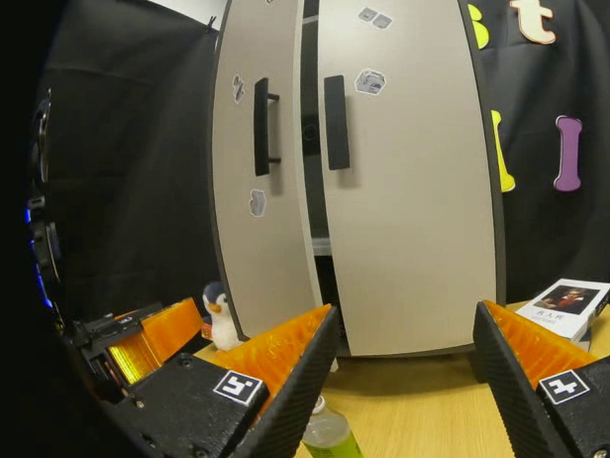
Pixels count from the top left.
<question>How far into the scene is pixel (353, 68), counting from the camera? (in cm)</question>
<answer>30.7cm.</answer>
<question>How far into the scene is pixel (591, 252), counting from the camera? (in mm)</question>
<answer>555mm.</answer>
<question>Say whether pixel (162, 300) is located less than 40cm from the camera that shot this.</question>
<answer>No.</answer>
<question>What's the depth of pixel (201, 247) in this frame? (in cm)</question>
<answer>86.9cm.</answer>
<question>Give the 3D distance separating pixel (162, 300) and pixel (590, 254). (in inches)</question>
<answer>52.3in.</answer>
